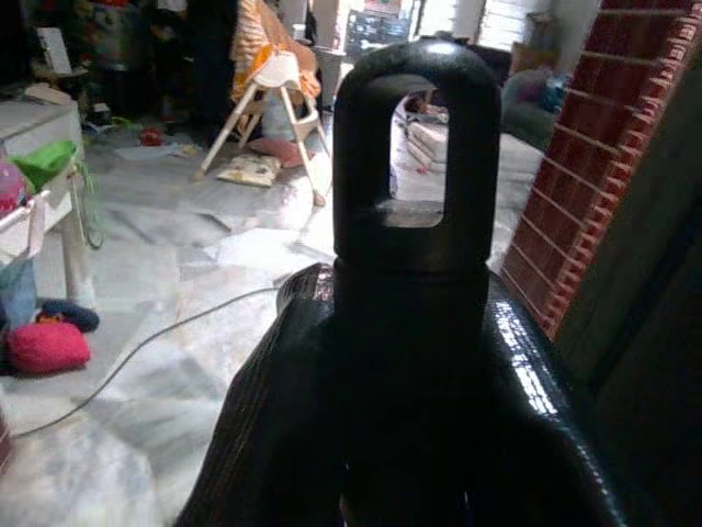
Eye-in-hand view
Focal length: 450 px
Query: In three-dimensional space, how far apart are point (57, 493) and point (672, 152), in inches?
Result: 42.9 in
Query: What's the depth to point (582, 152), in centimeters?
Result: 57.8 cm
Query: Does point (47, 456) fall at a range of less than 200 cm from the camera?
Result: Yes
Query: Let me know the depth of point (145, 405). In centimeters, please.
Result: 99.8 cm
